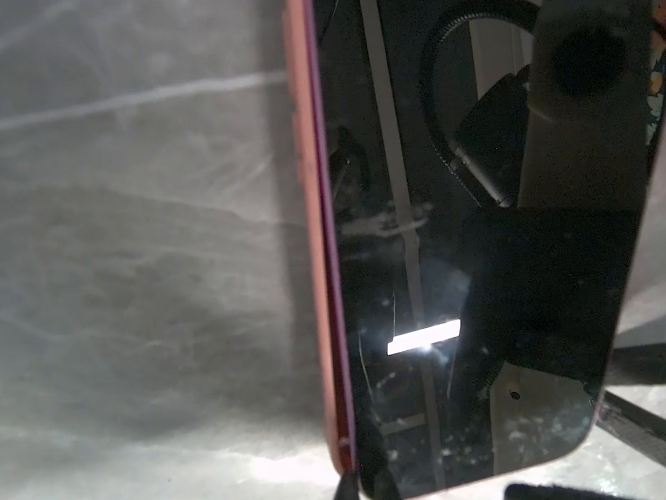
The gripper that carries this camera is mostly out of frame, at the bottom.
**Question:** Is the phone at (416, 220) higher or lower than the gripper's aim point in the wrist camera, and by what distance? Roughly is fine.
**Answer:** Up 6 cm

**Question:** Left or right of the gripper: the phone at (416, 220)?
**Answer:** Right

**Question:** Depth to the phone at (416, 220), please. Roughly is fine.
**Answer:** 8 cm

